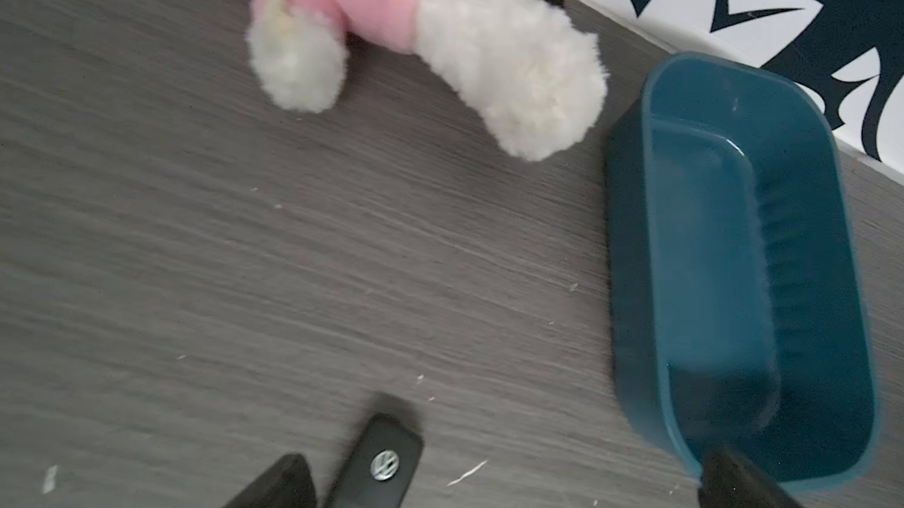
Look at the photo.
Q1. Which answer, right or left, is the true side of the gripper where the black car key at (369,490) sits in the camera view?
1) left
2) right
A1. 1

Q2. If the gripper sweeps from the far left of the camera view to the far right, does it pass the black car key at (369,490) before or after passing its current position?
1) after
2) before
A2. 2

